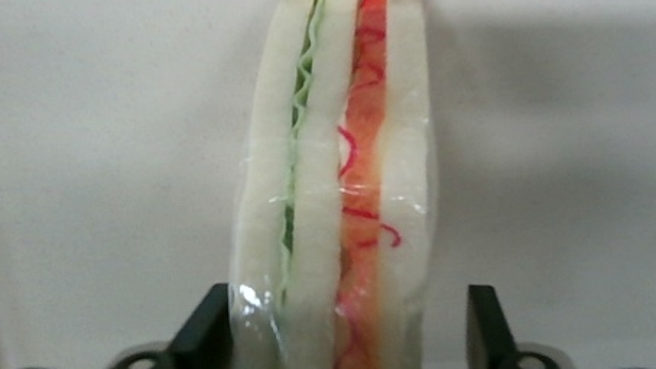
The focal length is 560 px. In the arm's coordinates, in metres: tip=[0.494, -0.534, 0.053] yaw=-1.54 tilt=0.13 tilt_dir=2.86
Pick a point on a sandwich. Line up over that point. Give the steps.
Sandwich: at (338, 235)
Going straight down, the gripper lands at: (356, 305)
Gap right in the picture ≈ -0.001 m
Gap up in the picture ≈ 0.032 m
Picture right, in the arm's axes = (cos(yaw), sin(yaw)) = (cos(-1.54), sin(-1.54)) = (0.031, -1.000)
Picture up, in the arm's axes = (-sin(yaw), cos(yaw)) = (1.000, 0.031)
Move = gap right · picture right + gap up · picture up = -0.001 · (0.031, -1.000) + 0.032 · (1.000, 0.031) = (0.032, 0.002) m
New position = tip + move = (0.494, -0.534) + (0.032, 0.002) = (0.526, -0.532) m
Length of the move = √(0.032² + 0.002²) = 0.032 m
Already lined up (within 0.02 m)? 0.032 ≥ 0.02, so no
